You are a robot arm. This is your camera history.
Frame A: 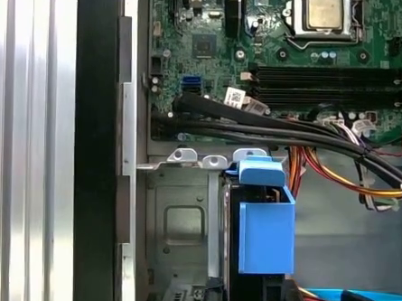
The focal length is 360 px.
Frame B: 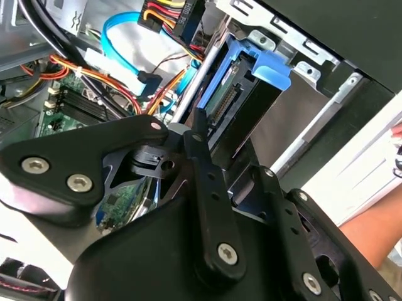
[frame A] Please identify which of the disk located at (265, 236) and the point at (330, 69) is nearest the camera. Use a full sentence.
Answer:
The nearer to the camera, of the disk located at (265, 236) and the point at (330, 69), is the disk located at (265, 236).
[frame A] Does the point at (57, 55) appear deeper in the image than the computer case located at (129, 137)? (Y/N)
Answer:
Y
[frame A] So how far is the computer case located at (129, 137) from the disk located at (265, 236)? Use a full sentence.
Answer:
As the crow flies, the computer case located at (129, 137) to the disk located at (265, 236) is 82 mm.
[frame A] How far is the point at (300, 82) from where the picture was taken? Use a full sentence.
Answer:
The depth at the point at (300, 82) is 312 mm.
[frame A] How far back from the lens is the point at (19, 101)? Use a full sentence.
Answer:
Relative to the camera, the point at (19, 101) sits at a depth of 348 mm.
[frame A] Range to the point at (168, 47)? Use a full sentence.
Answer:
The distance between the lens and the point at (168, 47) is 324 mm.
